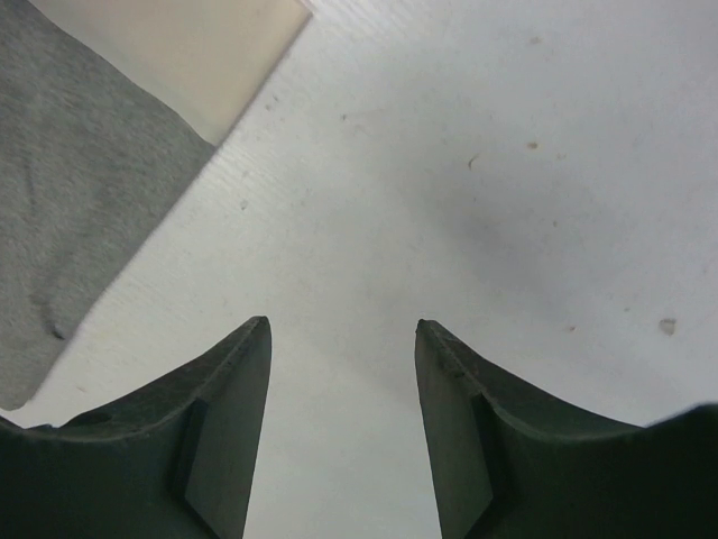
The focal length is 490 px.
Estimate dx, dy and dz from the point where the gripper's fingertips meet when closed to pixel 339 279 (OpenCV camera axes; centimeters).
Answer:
(-0.5, -1.3, 11.7)

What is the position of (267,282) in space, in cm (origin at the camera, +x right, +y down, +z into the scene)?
(-5.1, 0.7, 26.9)

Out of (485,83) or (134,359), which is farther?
(134,359)

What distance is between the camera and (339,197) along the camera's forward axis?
248 millimetres

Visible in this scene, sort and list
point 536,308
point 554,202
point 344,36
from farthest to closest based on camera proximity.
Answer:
point 536,308
point 554,202
point 344,36

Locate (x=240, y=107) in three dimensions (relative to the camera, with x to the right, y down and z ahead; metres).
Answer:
(-0.057, -0.078, 0.232)

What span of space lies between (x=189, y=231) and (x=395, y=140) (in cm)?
11.8

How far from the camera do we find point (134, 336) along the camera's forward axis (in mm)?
285

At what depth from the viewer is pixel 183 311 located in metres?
0.277

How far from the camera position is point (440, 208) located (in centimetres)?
24.9

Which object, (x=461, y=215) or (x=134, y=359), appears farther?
(x=134, y=359)

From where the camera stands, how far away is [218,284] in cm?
27.0

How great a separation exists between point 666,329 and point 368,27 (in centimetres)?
22.7

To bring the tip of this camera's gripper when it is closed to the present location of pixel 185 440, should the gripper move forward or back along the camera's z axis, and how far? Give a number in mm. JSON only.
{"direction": "back", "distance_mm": 79}

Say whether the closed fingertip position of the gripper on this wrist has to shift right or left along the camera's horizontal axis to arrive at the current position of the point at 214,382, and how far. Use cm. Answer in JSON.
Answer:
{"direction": "left", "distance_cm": 2.2}

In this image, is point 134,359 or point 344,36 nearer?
point 344,36

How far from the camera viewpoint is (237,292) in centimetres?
27.2

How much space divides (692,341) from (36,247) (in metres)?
0.371

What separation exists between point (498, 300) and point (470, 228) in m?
0.046

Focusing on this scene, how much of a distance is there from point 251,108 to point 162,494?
0.664 feet

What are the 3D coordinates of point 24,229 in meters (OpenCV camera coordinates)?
(-0.183, -0.022, 0.260)

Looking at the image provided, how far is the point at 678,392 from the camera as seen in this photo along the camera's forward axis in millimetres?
289

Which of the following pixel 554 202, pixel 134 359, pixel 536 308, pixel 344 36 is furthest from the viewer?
pixel 134 359

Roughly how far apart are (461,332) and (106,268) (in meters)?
0.203

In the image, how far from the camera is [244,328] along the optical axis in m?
0.131

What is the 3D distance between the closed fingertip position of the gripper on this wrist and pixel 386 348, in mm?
138

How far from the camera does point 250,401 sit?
118 mm
